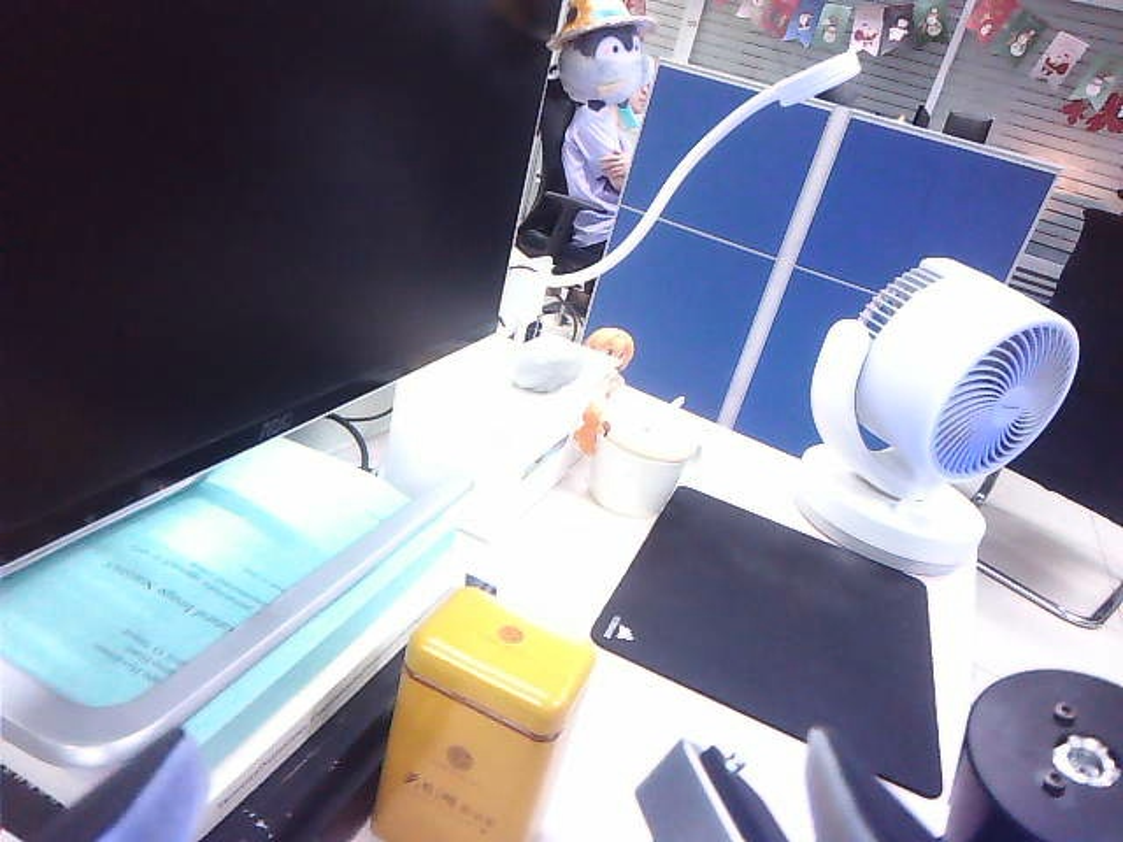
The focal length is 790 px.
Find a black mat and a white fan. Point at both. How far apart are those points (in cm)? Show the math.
Black mat: at (781, 623), depth ≈ 69.6 cm
White fan: at (937, 411), depth ≈ 75.6 cm
Gap in the image plane ≈ 24.7 cm
Depth gap = 75.6 − 69.6 = 6.0 cm
Straight-line distance = √(gap in the image plane² + depth gap²) = √(24.7² + 6.0²) = 25.4 cm
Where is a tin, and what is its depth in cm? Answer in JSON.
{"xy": [483, 709], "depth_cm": 37.4}
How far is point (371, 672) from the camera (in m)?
0.460
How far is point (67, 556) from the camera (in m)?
0.418
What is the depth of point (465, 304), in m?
0.581
